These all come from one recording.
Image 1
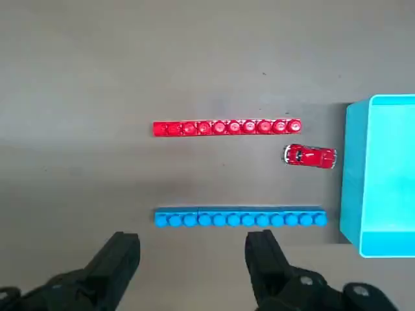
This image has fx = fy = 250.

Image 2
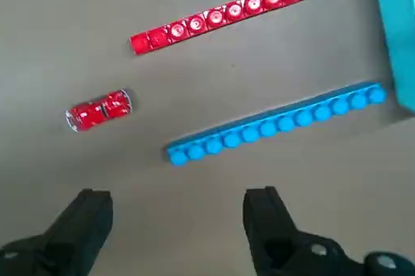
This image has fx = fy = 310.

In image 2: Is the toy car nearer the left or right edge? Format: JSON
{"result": "left"}
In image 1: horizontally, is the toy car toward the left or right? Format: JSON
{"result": "right"}
